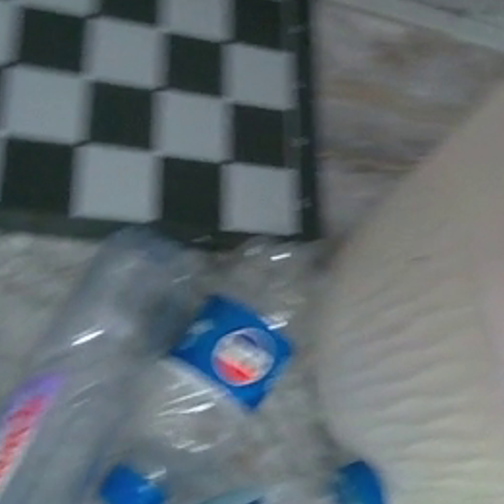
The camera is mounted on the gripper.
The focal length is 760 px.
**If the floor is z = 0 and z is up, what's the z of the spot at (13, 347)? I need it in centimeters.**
0.0 centimeters

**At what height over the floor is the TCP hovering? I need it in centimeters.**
33.4 centimeters

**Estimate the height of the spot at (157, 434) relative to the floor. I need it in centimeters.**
3.3 centimeters

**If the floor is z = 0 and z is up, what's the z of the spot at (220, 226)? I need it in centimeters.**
4.1 centimeters

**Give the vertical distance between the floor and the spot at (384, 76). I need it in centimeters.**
0.0 centimeters

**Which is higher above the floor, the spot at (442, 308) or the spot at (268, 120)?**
the spot at (442, 308)

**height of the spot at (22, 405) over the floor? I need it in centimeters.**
4.7 centimeters

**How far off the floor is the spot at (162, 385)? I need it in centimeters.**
3.9 centimeters

